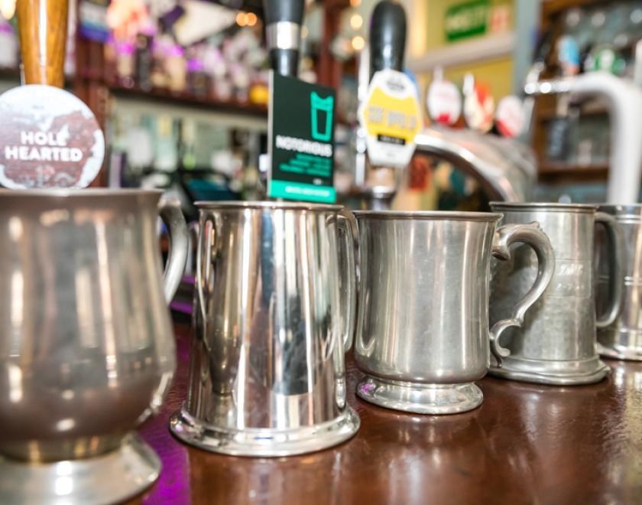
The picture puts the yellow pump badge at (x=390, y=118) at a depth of 828 mm.
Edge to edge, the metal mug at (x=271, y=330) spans 89 mm.
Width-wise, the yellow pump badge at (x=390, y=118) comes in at 53 mm.
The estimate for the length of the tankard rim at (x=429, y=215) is 92 mm.
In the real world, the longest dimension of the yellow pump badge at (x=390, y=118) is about 82 mm.
